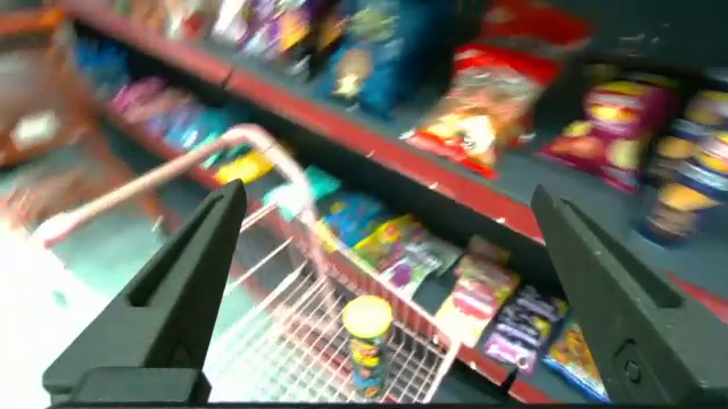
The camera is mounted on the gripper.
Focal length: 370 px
- I'd like to know which is nearer the camera: the can seen at [367, 341] or the surface at [614, 116].
- the can seen at [367, 341]
- From the camera, how far is the surface at [629, 168], in millimeters?
- approx. 650mm
- depth of the surface at [498, 307]
Answer in millimeters.
- approx. 905mm
- What's the camera depth reading for the surface at [658, 184], in millimeters?
- approx. 663mm
- What's the depth to the surface at [314, 44], in millimeters?
- approx. 899mm
- Depth reading at the surface at [545, 143], in millimeters?
- approx. 750mm
